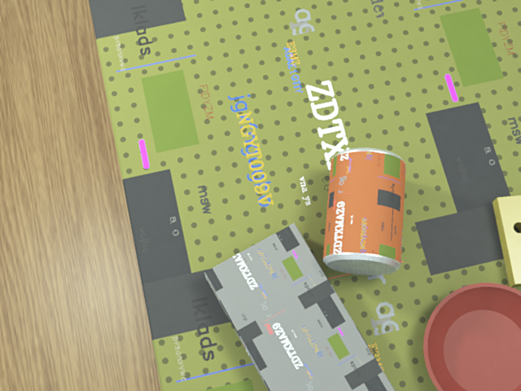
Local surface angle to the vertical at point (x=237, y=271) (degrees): 90°
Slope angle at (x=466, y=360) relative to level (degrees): 0°
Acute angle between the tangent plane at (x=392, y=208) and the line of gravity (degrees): 52°
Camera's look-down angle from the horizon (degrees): 73°
